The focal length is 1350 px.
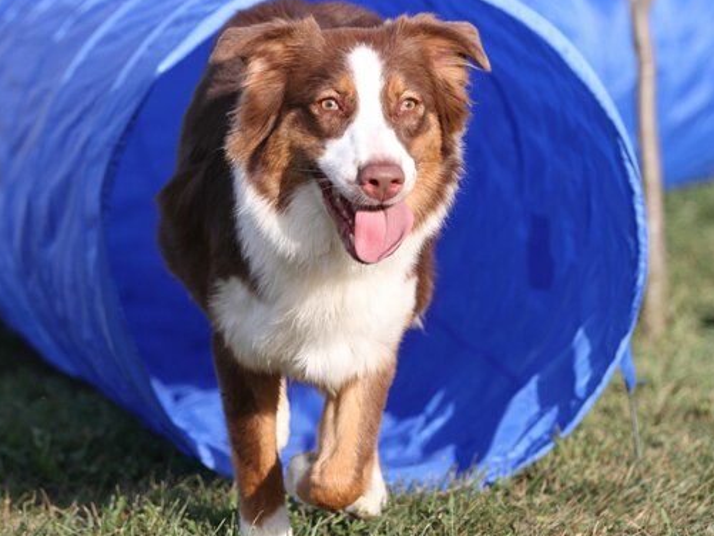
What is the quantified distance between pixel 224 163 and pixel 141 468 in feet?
5.01

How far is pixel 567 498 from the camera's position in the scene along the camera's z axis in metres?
5.09

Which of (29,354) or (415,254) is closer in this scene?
(415,254)

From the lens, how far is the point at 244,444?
15.0 ft

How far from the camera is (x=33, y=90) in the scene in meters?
6.55

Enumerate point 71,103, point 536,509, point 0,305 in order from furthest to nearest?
point 0,305 → point 71,103 → point 536,509

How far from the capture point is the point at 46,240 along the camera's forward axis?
19.5 feet

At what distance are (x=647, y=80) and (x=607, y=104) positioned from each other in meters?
2.42

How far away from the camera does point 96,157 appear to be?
5.25 meters

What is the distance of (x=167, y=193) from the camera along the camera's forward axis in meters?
5.15

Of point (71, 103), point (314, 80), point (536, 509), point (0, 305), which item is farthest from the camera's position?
point (0, 305)

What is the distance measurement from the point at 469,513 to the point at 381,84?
1.63 metres

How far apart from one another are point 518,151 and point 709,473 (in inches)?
69.9

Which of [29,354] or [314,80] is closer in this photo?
[314,80]

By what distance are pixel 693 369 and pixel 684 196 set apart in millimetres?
3673

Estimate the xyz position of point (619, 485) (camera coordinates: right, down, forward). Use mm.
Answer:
(997, 827, 5139)

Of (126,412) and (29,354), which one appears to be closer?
(126,412)

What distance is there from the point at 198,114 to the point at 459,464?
5.80ft

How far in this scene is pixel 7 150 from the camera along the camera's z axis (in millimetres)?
6637

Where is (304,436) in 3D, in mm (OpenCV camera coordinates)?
(-235, 753, 6007)

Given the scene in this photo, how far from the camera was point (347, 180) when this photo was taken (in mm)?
3967

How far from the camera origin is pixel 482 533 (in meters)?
4.69

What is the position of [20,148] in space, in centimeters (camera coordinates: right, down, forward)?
(-161, -57, 644)
